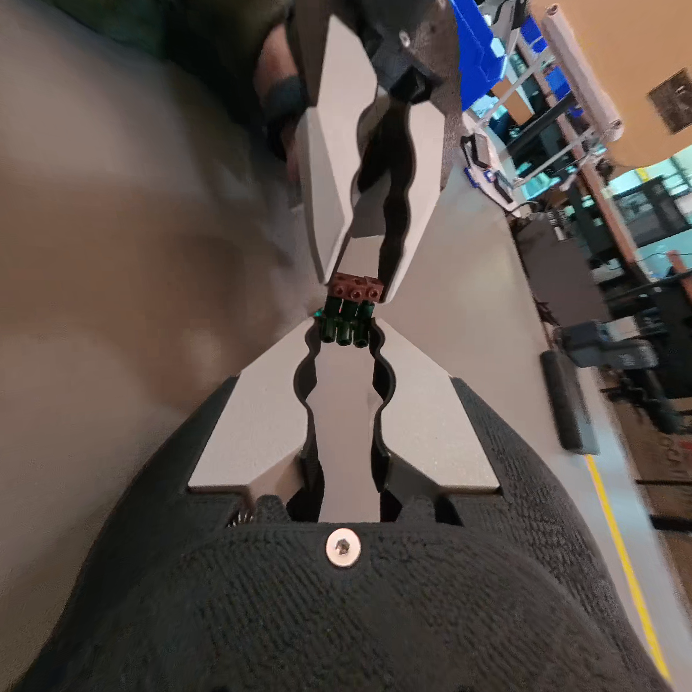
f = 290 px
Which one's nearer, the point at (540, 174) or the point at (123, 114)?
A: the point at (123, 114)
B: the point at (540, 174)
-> A: the point at (123, 114)
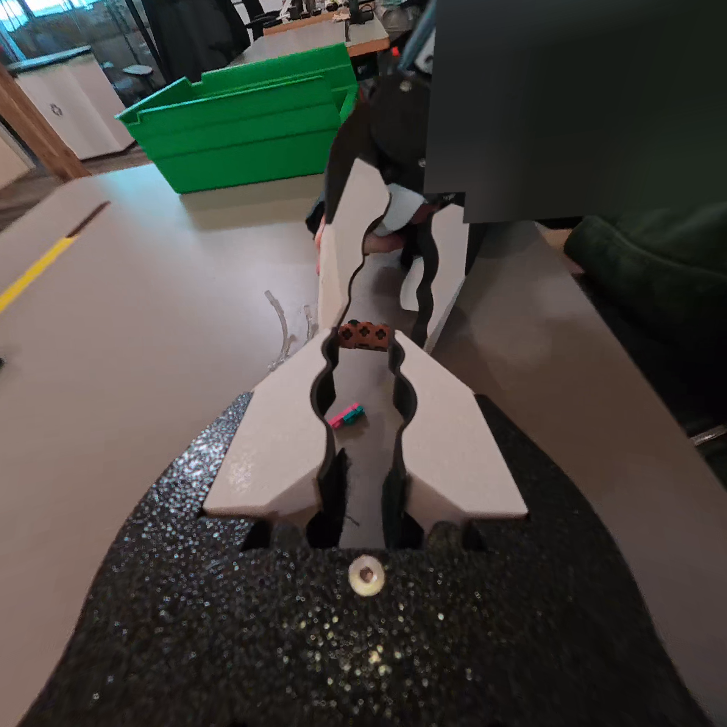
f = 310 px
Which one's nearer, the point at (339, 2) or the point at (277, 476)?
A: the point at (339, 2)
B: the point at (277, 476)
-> B: the point at (277, 476)
